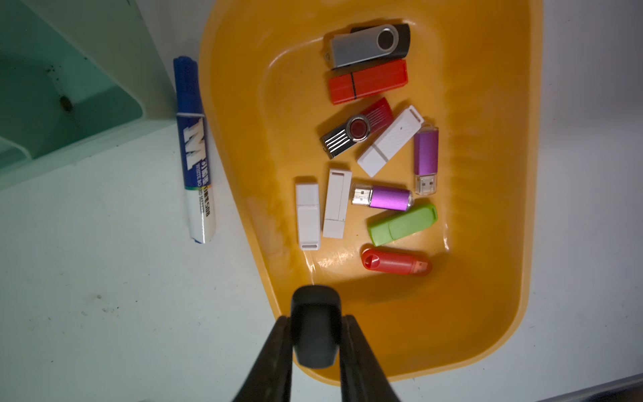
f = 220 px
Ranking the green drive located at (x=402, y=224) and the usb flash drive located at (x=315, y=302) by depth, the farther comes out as the green drive.
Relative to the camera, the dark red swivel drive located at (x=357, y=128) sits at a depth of 17cm.
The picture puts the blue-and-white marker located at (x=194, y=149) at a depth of 16cm.
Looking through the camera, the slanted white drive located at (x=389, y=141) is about 17cm away.
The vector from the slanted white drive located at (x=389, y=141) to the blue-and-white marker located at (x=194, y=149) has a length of 14cm.
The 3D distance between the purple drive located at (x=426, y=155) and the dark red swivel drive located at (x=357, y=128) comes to 6cm.
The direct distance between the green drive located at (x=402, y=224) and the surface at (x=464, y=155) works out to 7cm.
